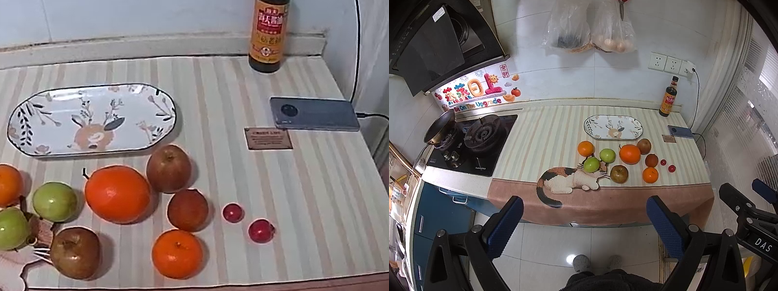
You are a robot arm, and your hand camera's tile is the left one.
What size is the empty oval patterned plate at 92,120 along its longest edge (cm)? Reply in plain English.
The length of the empty oval patterned plate at 92,120 is about 27.9 cm.
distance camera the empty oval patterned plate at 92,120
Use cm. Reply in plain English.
In this image, the depth of the empty oval patterned plate at 92,120 is roughly 69.5 cm.
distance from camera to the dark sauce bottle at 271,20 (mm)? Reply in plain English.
The dark sauce bottle at 271,20 appears at a camera distance of 669 mm.
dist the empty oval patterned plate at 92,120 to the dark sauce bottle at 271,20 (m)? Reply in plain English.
The actual distance between the empty oval patterned plate at 92,120 and the dark sauce bottle at 271,20 is close to 0.351 m.
